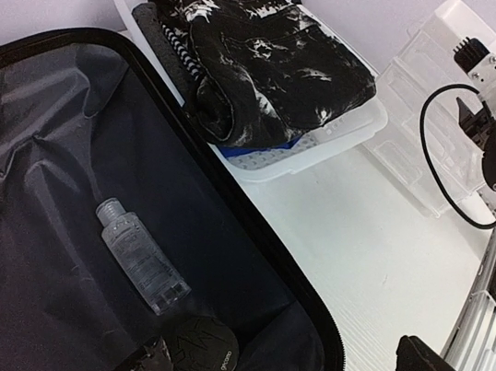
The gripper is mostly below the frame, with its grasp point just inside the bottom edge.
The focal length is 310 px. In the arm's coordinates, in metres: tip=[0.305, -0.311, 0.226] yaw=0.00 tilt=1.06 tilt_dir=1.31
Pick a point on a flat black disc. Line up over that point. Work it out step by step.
Flat black disc: at (206, 346)
Spot straight below the gripper: (193, 361)
Offset right in the image ≈ 0.010 m
Offset up in the image ≈ 0.015 m
Image right, in the arm's axes = (cos(yaw), sin(yaw)) = (cos(0.00), sin(0.00)) = (1.000, 0.000)
Image up, in the arm's axes = (-sin(yaw), cos(yaw)) = (0.000, 1.000)
Move = offset right × image right + offset up × image up = 0.010 × (1.000, 0.000) + 0.015 × (0.000, 1.000) = (0.010, 0.015) m
New position = tip + move = (0.305, -0.311) + (0.010, 0.015) = (0.315, -0.296) m
Length of the move = √(0.010² + 0.015²) = 0.018 m
Lined up already (within 0.02 m)? 0.018 < 0.02, so yes
